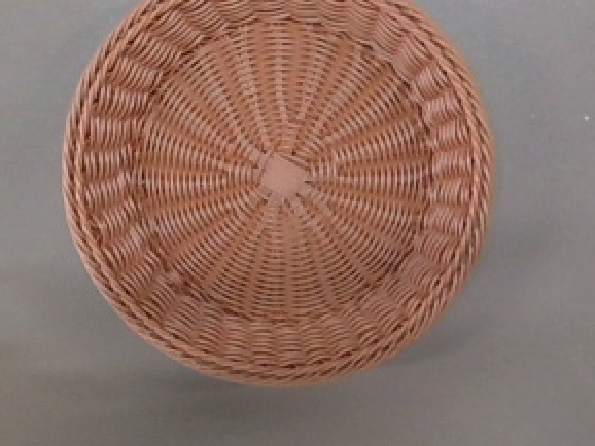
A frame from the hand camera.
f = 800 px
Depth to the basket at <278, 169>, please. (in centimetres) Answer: 58.4 cm
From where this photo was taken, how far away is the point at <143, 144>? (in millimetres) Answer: 587 mm
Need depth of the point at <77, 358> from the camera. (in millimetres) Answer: 627 mm
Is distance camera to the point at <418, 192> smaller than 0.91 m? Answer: yes
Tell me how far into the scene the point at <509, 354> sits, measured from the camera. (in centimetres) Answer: 61.6 cm
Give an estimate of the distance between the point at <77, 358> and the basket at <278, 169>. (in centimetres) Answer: 22.1 cm
